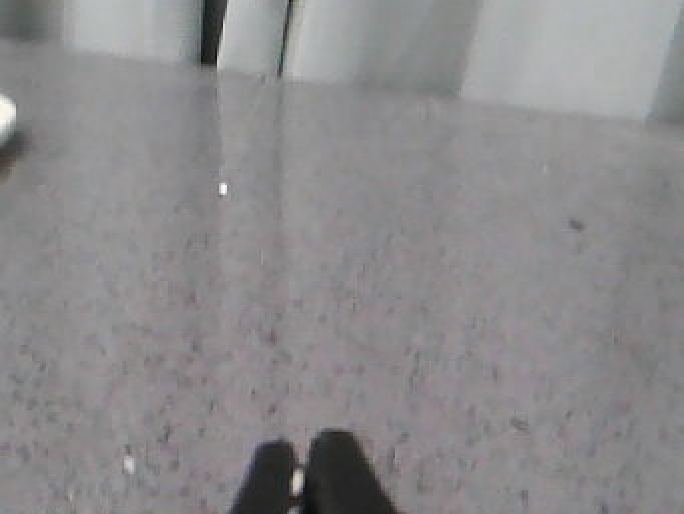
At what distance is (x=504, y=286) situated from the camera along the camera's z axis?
0.386 m

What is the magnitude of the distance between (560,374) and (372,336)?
0.207 feet

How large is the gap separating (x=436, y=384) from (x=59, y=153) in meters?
0.233

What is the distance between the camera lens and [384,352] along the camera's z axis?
32.8 cm

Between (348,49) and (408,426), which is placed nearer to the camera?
(408,426)

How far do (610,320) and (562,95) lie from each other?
0.966ft

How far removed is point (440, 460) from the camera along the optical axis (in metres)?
0.278

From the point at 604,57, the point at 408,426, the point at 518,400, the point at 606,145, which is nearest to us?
the point at 408,426

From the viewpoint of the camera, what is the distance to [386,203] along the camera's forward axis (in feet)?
1.476

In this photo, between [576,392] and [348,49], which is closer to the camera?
[576,392]

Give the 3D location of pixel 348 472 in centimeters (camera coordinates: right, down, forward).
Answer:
(0.1, 2.2, 10.2)

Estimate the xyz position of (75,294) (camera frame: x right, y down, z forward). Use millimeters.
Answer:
(-92, 13, 338)

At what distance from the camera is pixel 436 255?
0.404m

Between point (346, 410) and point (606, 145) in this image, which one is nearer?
point (346, 410)

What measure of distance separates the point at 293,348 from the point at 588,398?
9.5 cm

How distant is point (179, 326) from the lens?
327 mm

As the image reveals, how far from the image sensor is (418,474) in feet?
0.891

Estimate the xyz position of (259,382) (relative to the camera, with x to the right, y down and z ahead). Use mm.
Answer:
(-25, 38, 302)

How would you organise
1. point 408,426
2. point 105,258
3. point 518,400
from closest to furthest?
point 408,426, point 518,400, point 105,258

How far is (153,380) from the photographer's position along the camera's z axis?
0.296m

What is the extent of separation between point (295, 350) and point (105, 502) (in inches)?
3.71

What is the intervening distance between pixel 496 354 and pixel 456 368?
1.9 cm

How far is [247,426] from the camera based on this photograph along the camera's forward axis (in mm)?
281
